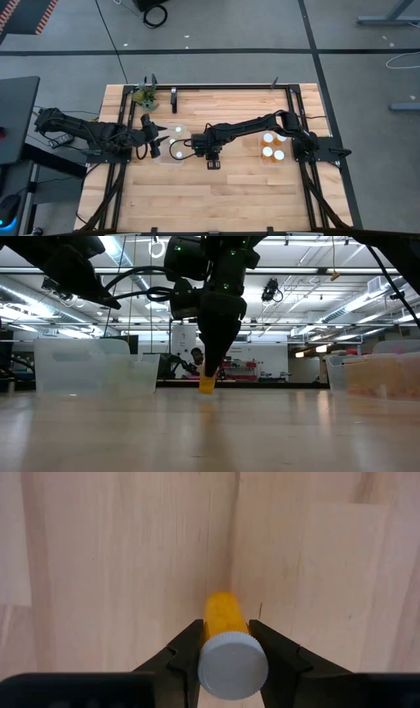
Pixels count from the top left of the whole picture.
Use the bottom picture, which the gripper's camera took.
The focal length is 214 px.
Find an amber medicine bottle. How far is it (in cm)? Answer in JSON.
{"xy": [220, 613], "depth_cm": 10.5}
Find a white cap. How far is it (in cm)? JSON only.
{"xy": [233, 667], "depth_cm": 7.7}
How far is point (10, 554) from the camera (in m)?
0.146
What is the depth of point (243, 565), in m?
0.139
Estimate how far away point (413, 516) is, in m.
0.129
